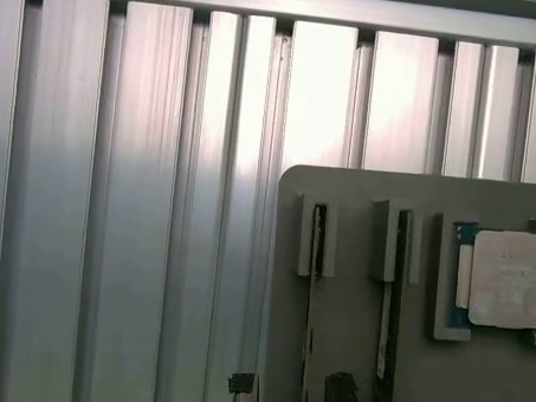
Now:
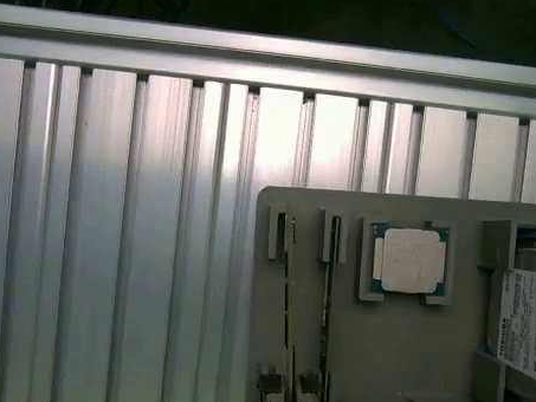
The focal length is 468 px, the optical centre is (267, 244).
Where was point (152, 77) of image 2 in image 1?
[132, 5]
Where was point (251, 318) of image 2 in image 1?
[278, 365]
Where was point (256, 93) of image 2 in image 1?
[286, 33]
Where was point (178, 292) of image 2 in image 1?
[171, 323]
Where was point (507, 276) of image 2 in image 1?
out of view
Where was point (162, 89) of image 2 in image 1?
[148, 23]
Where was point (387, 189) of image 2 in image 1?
[480, 174]
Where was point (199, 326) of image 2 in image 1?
[202, 373]
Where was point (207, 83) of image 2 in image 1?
[215, 15]
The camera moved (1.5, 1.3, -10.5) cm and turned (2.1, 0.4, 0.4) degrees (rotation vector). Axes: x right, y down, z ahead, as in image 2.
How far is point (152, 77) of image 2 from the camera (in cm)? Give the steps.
Same point in image 1: (132, 5)
Lens distortion: small
With the camera's turn undone = (132, 5) rotated by (-2.1, -0.4, -0.4) degrees = (129, 27)
Disparity in y = 27 - 77 = -50 px
Pixels from centre = 27 - 244 = -217 px
Depth = (focal length * move down - pixels from centre * move ahead) / disparity = (468 * 1.3 - (-217) * (-10.5)) / (-50) = (608.4 - 2278.5) / (-50) = -1670.1 / (-50) = 33.4 cm
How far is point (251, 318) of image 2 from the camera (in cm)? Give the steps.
Same point in image 1: (278, 365)
Lens distortion: small
With the camera's turn undone = (278, 365) rotated by (-2.1, -0.4, -0.4) degrees = (276, 383)
Disparity in y = 383 - 318 = 65 px
Pixels from centre = 383 - 244 = 139 px
Depth = (focal length * move down - pixels from centre * move ahead) / disparity = (468 * 1.3 - 139 * (-10.5)) / 65 = (608.4 - (-1459.5)) / 65 = 2067.9 / 65 = 31.8 cm
